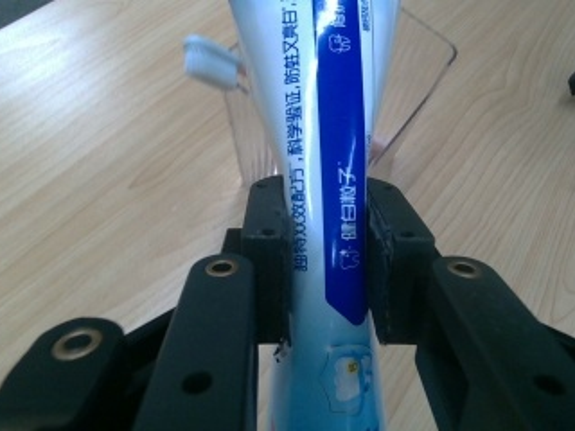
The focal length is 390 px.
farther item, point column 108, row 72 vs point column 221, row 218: point column 108, row 72
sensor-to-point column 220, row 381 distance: 5.2 cm
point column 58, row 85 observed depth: 32.9 cm
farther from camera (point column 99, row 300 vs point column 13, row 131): point column 13, row 131
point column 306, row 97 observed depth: 9.0 cm
